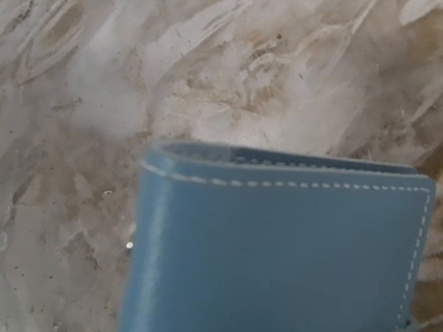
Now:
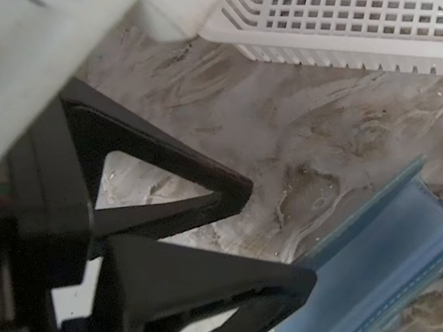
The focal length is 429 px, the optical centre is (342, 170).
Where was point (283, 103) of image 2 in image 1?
[150, 52]
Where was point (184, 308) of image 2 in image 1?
moved
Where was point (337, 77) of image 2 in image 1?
out of view
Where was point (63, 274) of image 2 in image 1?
moved
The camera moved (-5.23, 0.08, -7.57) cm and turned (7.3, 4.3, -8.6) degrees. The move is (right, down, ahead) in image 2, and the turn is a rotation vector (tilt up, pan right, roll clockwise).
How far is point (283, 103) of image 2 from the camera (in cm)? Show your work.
Match in image 1: (150, 52)
Lens distortion: small, but non-square pixels can throw off triangulation
Estimated depth ≈ 25.2 cm
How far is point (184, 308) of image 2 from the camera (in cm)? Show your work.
Match in image 1: it moved, so can't triangulate
Estimated depth ≈ 9.6 cm
